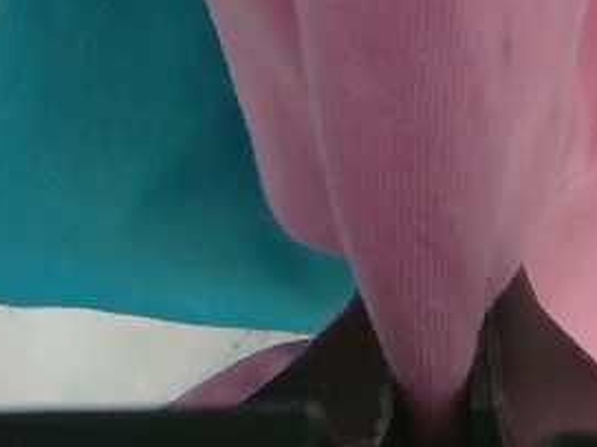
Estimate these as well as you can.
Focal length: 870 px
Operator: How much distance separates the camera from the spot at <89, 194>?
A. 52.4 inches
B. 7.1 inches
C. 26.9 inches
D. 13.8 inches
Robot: B.
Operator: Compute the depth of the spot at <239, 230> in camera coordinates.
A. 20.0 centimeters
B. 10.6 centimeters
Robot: A.
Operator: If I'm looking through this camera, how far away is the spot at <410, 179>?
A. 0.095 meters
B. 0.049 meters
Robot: A.
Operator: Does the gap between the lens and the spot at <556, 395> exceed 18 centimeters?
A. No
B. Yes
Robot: A.
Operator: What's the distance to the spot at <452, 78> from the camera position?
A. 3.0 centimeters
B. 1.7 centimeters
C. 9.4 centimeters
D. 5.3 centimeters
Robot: C.
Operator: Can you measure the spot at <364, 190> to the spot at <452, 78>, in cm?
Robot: 1.6 centimeters
